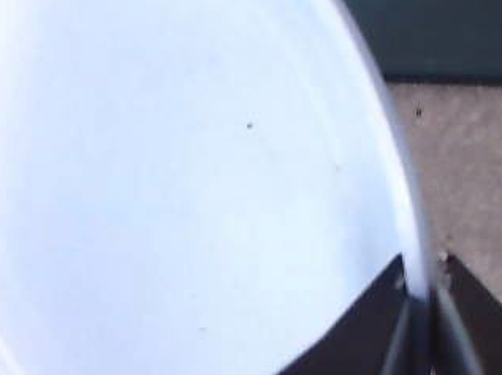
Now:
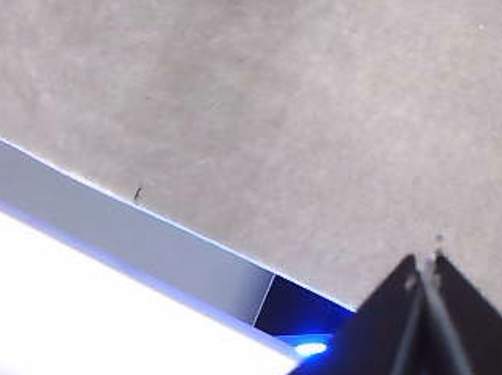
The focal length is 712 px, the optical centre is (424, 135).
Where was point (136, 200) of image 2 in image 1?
out of view
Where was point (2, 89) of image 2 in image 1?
out of view
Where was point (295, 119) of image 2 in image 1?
out of view
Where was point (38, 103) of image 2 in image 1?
out of view
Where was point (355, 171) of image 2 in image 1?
out of view
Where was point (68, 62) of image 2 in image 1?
out of view
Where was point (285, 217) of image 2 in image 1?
out of view
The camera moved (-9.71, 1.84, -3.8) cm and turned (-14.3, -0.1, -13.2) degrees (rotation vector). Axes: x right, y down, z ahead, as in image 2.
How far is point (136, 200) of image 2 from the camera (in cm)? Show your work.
Match in image 1: out of view, so can't triangulate
Depth by eye ≈ 44.4 cm
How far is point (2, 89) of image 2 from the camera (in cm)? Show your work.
Match in image 1: out of view, so can't triangulate
Depth by eye ≈ 48.6 cm
